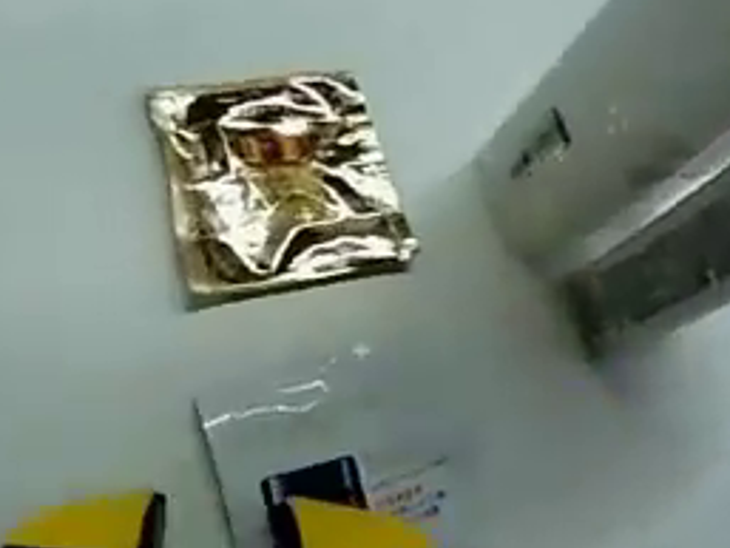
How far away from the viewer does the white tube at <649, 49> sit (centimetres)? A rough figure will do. 12 cm
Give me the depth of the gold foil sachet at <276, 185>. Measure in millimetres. 157 mm
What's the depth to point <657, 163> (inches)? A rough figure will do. 5 in
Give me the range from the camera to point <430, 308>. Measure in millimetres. 163 mm
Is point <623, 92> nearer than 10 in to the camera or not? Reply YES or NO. YES
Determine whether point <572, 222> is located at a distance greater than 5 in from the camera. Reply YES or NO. YES
